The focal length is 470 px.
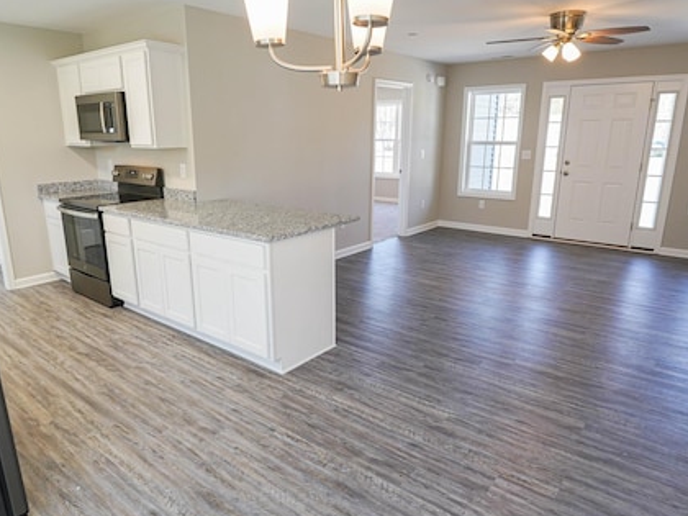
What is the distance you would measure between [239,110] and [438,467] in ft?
11.4

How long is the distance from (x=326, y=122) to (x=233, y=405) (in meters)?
3.60

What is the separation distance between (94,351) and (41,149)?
250 cm

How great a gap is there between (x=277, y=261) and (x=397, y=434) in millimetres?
1231

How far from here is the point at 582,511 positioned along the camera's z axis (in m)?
2.05

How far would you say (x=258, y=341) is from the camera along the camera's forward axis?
10.2 ft

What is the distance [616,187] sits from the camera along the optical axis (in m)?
6.48

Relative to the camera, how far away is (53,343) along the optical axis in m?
3.47

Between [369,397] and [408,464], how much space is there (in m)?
0.62

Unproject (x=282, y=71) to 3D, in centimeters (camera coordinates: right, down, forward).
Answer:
(-63, -189, 474)

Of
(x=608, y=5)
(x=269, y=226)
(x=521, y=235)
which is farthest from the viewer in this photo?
(x=521, y=235)

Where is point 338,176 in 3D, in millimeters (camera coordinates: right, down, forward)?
(-82, -989, 5686)

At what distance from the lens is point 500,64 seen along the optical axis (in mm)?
7006

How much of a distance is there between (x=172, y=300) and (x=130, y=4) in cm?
244

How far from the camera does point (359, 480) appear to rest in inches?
85.9

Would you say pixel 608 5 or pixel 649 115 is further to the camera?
pixel 649 115

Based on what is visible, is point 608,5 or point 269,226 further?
point 608,5

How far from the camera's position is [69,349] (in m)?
3.38

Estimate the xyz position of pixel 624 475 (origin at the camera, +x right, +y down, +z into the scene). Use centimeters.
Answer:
(131, 102, 228)

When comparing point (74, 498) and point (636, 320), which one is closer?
point (74, 498)

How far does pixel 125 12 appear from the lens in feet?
13.1

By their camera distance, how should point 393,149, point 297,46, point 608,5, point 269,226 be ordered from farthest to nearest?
point 393,149 → point 297,46 → point 608,5 → point 269,226

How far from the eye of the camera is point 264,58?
4.48 metres
